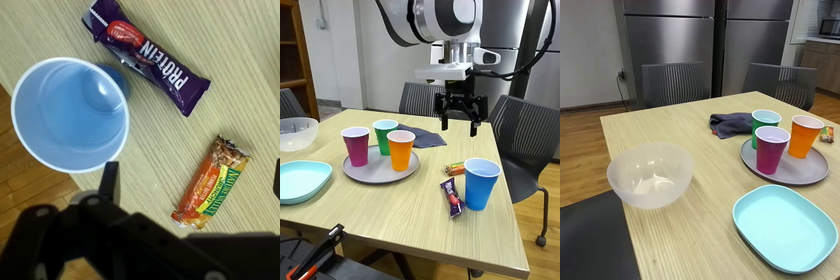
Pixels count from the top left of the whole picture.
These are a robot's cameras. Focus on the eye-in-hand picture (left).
The estimated width of the Nature Valley granola bar seen at (211, 185) is 4.3 centimeters.
The span of the Nature Valley granola bar seen at (211, 185) along its longest direction is 11.7 centimeters.
The depth at the Nature Valley granola bar seen at (211, 185) is 33.0 centimeters.
